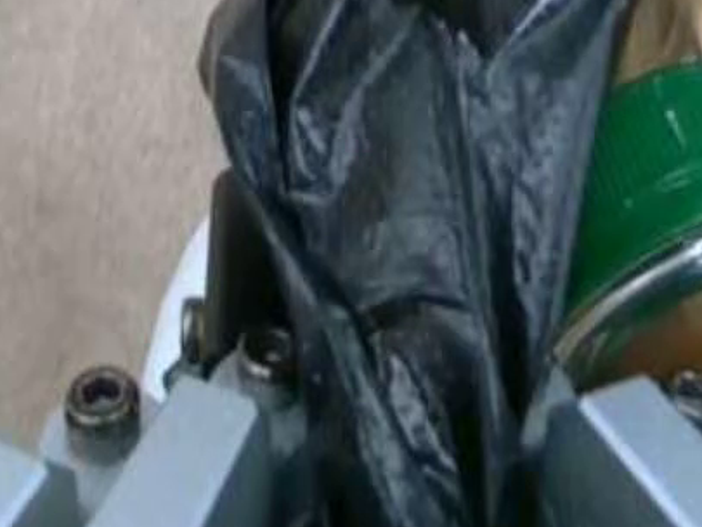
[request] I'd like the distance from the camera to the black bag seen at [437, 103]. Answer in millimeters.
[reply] The depth is 97 mm.
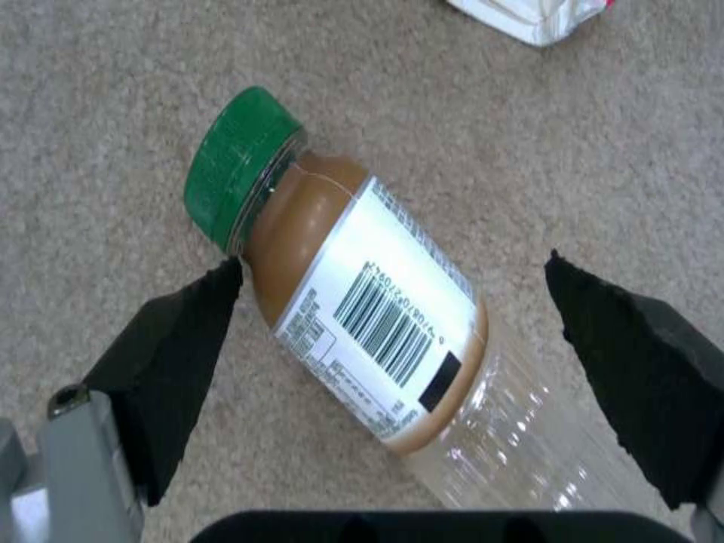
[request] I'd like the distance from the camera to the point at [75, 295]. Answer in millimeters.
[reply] The depth is 138 mm.
